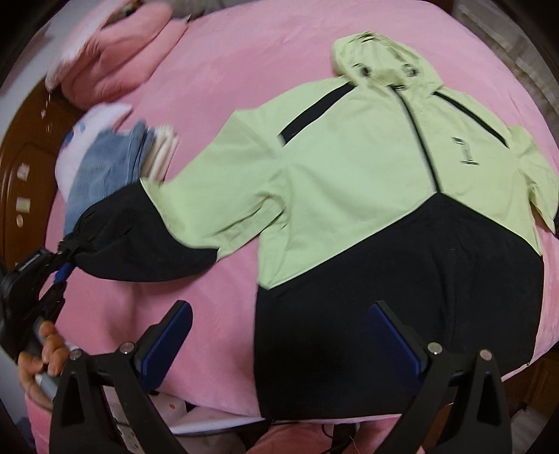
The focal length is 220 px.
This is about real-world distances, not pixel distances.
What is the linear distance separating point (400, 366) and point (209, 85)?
64.5 centimetres

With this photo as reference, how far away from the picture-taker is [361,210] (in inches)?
11.15

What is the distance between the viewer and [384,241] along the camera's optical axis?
26.7 cm

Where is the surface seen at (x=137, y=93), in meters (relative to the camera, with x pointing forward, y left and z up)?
(0.583, 0.589, 0.608)

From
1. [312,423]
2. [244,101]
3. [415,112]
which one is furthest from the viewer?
[244,101]

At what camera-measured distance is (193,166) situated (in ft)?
1.135

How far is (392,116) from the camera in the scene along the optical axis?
0.298 metres

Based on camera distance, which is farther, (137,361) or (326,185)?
(326,185)

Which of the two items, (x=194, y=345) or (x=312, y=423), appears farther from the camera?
(x=194, y=345)

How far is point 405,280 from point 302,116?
31.4cm

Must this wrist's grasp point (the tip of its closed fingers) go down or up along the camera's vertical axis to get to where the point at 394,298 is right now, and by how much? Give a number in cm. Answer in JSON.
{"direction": "down", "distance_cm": 4.1}

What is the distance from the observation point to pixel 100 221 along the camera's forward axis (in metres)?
0.223

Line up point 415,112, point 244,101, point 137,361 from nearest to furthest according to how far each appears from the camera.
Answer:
1. point 137,361
2. point 415,112
3. point 244,101

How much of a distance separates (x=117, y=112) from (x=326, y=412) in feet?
3.285

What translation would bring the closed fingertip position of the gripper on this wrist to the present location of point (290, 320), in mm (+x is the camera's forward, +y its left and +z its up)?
(150, -14, -73)

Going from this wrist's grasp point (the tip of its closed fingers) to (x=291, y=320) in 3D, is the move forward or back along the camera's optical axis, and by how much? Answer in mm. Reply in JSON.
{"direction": "forward", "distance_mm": 149}

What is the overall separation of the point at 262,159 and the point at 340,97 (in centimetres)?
19.6

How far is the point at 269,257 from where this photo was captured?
0.304 metres

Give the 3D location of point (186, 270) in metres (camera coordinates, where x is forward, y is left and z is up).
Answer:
(0.310, 0.146, -0.048)

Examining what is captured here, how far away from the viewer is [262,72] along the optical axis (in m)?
0.402

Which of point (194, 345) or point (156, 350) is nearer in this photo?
point (156, 350)

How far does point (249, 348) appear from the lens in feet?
0.951

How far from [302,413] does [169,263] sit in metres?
0.308

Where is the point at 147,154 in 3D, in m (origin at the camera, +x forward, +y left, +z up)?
(0.355, 0.271, 0.175)

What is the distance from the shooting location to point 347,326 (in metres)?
0.259

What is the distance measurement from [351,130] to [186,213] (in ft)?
1.010

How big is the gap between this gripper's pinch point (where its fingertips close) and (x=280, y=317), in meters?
0.169
